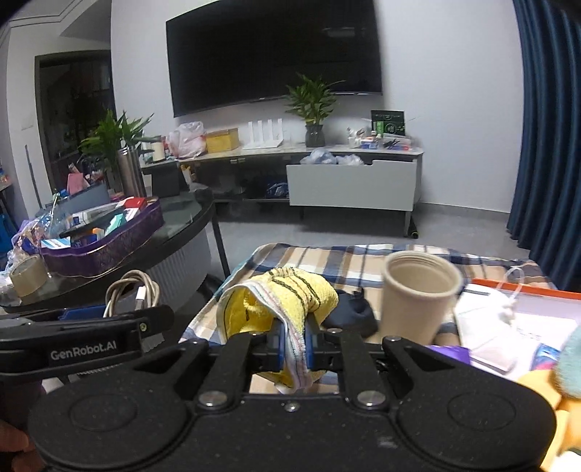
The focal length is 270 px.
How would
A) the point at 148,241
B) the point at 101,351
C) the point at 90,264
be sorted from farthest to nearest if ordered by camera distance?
1. the point at 148,241
2. the point at 90,264
3. the point at 101,351

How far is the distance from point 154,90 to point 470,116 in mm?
2185

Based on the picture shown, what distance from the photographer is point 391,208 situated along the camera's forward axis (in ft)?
3.871

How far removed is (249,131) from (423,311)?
1618mm

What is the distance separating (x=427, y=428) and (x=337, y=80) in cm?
160.2

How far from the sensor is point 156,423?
0.141ft

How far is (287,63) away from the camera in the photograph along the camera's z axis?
4.184 ft

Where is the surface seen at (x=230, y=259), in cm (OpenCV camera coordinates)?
(-30.5, 2.0, 130.0)

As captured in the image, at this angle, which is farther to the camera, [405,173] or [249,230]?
[249,230]

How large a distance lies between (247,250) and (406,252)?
1130mm

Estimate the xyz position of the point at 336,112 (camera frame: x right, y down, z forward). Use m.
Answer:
(0.256, -0.842, 1.418)

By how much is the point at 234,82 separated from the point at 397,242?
134.9 centimetres

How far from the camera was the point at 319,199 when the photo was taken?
49.20 inches

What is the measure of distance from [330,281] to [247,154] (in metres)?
1.110

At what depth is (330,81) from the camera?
1276 mm

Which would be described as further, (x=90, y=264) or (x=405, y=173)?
(x=405, y=173)

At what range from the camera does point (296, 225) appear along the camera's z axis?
153.9 centimetres

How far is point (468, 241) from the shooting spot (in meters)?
1.238

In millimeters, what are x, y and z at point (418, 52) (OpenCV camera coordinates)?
(705, -1142, 1073)

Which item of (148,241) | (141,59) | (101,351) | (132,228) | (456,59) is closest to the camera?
(101,351)

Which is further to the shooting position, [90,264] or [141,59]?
[141,59]

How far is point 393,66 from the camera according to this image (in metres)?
1.173

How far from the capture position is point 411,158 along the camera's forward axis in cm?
111.1
